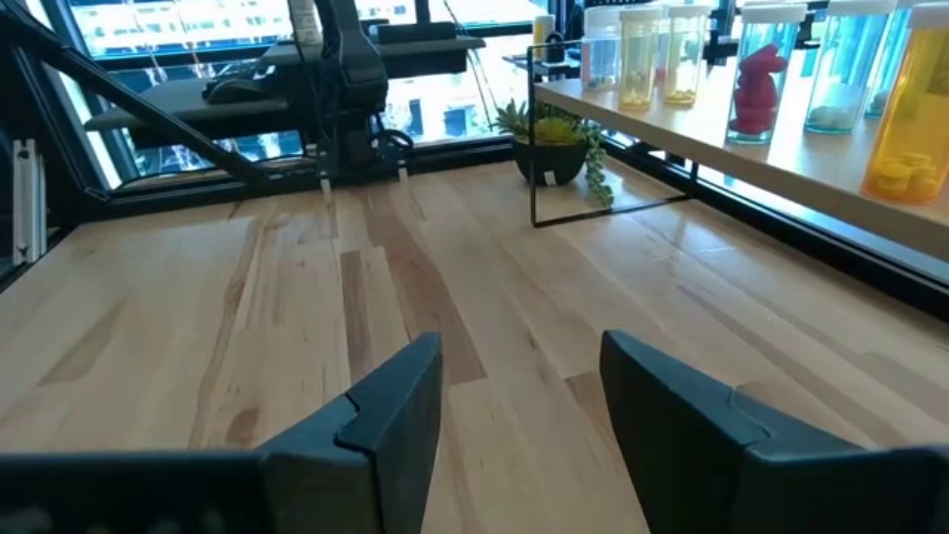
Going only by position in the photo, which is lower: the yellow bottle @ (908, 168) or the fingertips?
the fingertips
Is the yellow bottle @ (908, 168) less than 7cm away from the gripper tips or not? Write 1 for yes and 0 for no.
0
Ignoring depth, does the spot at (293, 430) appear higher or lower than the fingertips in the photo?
lower
